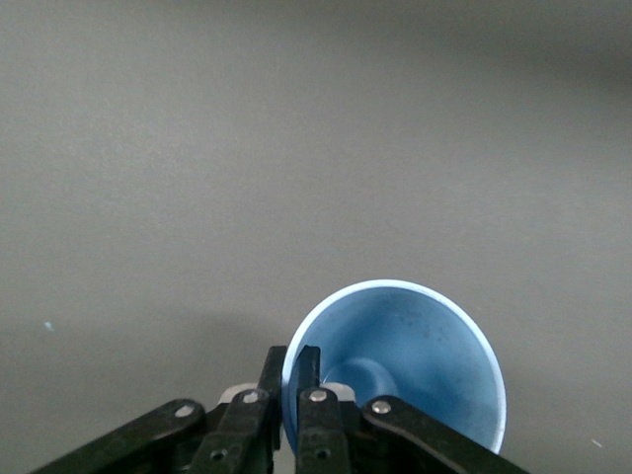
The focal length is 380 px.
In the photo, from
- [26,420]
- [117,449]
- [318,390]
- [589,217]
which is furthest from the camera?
[589,217]

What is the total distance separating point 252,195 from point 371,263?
11.0 centimetres

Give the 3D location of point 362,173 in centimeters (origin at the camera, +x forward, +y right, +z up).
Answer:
(31.2, 3.6, 5.5)

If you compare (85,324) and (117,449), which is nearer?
(117,449)

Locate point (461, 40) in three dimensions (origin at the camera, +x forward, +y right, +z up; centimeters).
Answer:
(32.5, 12.2, 17.2)

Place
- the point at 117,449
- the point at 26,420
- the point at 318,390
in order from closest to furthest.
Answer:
1. the point at 117,449
2. the point at 318,390
3. the point at 26,420

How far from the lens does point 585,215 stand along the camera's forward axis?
1.048 ft

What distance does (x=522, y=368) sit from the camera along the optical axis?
0.307 metres

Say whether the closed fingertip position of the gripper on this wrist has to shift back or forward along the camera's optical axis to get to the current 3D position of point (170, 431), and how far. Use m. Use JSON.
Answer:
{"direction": "back", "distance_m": 0.062}

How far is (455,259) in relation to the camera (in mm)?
311

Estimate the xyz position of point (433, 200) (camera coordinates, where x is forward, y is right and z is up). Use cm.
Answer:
(31.4, 9.3, 3.3)

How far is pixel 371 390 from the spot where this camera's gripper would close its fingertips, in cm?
7.6

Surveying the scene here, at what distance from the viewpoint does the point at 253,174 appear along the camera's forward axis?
30.7cm

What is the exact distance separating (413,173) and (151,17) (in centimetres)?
25.1

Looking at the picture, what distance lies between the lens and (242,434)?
9.6 centimetres

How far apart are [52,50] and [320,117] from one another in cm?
22.2

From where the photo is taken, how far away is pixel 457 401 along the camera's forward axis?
17.3 cm

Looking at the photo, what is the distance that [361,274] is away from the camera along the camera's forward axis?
1.005ft

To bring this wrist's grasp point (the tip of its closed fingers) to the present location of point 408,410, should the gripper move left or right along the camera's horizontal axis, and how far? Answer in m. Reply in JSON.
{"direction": "right", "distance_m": 0.036}

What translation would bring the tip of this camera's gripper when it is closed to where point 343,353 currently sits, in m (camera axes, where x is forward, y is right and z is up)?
(0.059, 0.024, -0.003)

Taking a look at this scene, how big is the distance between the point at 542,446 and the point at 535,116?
10.71 inches

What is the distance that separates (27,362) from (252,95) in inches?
10.66

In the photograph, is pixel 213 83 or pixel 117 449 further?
pixel 213 83

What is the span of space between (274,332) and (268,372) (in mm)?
163

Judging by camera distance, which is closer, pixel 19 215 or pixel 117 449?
pixel 117 449

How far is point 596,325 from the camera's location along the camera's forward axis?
1.027 feet

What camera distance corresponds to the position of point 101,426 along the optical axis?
0.288 m
